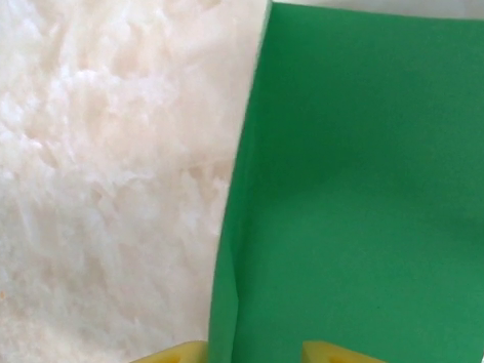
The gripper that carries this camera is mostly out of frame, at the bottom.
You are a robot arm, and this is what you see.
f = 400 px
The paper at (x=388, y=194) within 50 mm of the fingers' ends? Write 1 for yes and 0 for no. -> 0
